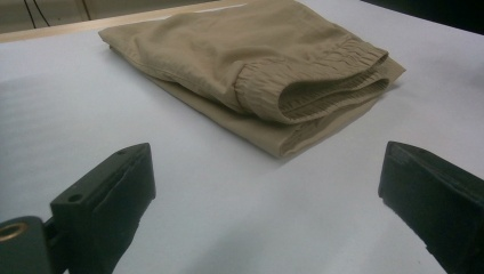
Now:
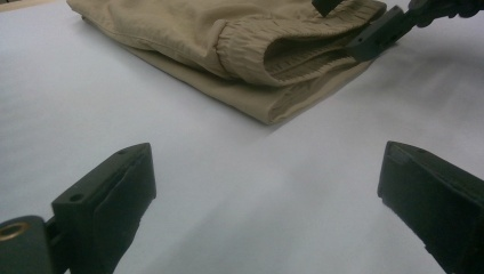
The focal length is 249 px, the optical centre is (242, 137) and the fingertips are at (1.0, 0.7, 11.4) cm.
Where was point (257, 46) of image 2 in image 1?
[273, 89]
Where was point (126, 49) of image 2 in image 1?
[148, 79]
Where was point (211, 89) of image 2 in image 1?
[227, 122]
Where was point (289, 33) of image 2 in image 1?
[301, 79]
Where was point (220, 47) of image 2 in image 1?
[238, 86]
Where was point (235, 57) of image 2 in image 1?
[252, 96]
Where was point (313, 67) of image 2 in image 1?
[321, 107]
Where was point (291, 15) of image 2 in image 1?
[301, 56]
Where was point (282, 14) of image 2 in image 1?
[293, 55]
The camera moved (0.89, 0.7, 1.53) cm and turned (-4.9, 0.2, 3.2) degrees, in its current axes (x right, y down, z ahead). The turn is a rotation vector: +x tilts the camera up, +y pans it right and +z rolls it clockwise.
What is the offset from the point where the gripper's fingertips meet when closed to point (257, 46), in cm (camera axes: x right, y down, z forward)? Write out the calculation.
Same point in image 1: (273, 89)
Lens distortion: small
Without the rotation = (273, 89) rotated by (4.9, -0.2, -3.2) degrees = (269, 65)
Parallax in y = 65 - 46 = 19 px
Pixels from centre = 65 - 137 = -72 px
Depth = (focal length * move down - pixels from centre * move ahead) / parallax = (249 * 0.7 - (-72) * 1.53) / 19 = (174.3 - (-110.16)) / 19 = 284.46 / 19 = 15.0 cm
Right of the camera = (x - centre x) * depth / focal length = (257 - 242) * 15.0 / 249 = 0.9 cm
Down from the camera = (y - centre y) * depth / focal length = (46 - 137) * 15.0 / 249 = -5.5 cm
Offset = (right, down, depth) - fingertips = (0.9, -5.5, 15.0) - (1.0, 0.7, 11.4) = (-0.1, -6.2, 3.6) cm
Between the fingers? no
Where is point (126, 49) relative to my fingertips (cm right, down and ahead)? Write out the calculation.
Same point in image 1: (148, 79)
Lens distortion: small
Without the rotation = (148, 79) rotated by (4.9, -0.2, -3.2) degrees = (141, 62)
Parallax in x = 141 - 126 = 15 px
Pixels from centre = 141 - 242 = -101 px
Depth = (focal length * move right - pixels from centre * move ahead) / parallax = (249 * 0.89 - (-101) * 1.53) / 15 = (221.61 - (-154.53)) / 15 = 376.14 / 15 = 25.1 cm
Right of the camera = (x - centre x) * depth / focal length = (126 - 242) * 25.1 / 249 = -11.7 cm
Down from the camera = (y - centre y) * depth / focal length = (49 - 137) * 25.1 / 249 = -8.9 cm
Offset = (right, down, depth) - fingertips = (-11.7, -8.9, 25.1) - (1.0, 0.7, 11.4) = (-12.7, -9.6, 13.7) cm
Between the fingers? no
